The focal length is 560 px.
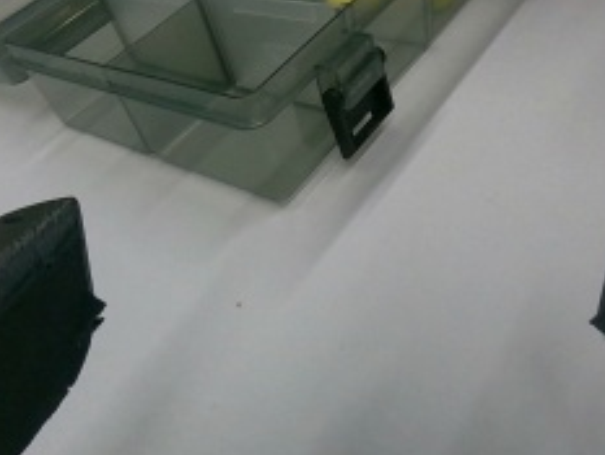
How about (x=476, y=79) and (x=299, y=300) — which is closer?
(x=299, y=300)

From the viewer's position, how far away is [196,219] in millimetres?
186

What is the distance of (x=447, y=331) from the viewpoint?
0.14 metres

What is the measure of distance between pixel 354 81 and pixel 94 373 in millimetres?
111

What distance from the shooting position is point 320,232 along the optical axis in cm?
16.9

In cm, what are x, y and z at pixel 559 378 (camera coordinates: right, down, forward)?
(5.7, 3.4, 12.4)

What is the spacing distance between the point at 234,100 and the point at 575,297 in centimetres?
9.9

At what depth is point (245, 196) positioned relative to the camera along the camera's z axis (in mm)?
188

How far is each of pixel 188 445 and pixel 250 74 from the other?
141mm

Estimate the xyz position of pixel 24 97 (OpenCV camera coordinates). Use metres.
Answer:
(-0.134, -0.062, 0.272)

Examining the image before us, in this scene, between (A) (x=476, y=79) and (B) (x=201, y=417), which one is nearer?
(B) (x=201, y=417)

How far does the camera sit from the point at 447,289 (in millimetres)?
146

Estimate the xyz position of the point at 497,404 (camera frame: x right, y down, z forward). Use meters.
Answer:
(0.043, 0.039, 0.123)

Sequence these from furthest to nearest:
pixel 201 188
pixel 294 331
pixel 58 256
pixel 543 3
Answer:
pixel 543 3, pixel 201 188, pixel 294 331, pixel 58 256

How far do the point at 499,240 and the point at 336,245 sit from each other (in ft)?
0.15

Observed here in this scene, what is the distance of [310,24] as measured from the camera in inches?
7.17

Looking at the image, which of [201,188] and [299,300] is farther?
[201,188]

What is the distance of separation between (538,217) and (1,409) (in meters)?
0.14

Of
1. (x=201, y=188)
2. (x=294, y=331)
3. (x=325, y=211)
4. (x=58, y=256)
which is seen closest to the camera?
(x=58, y=256)

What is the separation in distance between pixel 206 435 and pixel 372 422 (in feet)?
0.13

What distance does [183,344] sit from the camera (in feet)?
0.50

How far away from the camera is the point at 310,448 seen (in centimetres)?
12.5

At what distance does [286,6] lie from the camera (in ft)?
0.60
